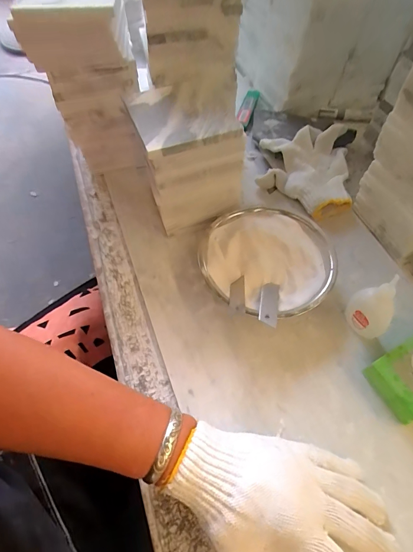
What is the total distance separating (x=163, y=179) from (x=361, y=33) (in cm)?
42.6

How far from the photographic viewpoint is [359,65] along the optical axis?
56.4cm

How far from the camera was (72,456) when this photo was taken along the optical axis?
248 mm

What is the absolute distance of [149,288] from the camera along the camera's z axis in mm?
407

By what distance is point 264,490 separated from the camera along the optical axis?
0.815 feet

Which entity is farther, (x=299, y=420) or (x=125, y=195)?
(x=125, y=195)

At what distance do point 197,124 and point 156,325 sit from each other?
0.22 m

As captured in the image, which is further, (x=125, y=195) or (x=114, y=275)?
(x=125, y=195)

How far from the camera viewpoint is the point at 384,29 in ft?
1.73

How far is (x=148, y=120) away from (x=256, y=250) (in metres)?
0.18

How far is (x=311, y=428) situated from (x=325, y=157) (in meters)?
0.37

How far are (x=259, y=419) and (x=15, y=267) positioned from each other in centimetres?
162.6

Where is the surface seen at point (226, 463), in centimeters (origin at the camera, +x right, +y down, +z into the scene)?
(1.5, 14.3, 26.2)

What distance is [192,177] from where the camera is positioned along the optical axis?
0.37 m

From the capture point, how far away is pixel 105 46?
1.236ft

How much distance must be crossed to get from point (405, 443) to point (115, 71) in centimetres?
48.7

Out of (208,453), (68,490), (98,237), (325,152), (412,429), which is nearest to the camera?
(208,453)

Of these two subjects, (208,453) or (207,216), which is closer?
(208,453)

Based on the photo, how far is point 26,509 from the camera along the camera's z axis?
0.33m

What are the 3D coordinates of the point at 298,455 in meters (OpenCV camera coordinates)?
(0.077, 0.149, 0.285)

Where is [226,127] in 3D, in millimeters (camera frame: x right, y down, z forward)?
(20, -148, 340)

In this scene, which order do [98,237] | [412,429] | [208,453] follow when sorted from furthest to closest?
[98,237] > [412,429] > [208,453]

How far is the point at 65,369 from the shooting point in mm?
253
